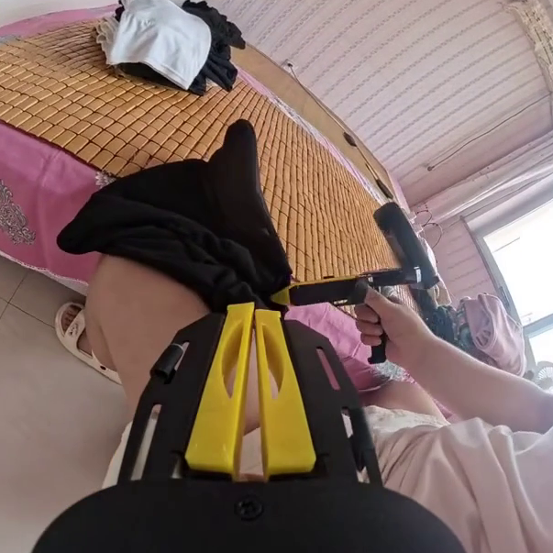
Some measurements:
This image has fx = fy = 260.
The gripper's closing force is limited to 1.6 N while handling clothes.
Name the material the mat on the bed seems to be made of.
Bamboo or wood.

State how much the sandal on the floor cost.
Can't tell from the photo.

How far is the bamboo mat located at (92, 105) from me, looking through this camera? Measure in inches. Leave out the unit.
14

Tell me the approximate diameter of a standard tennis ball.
A standard tennis ball is about 6.7 cm in diameter.

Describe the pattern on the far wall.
Pink and white stripes.

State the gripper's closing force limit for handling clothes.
The closing force limit is 1.6 N.

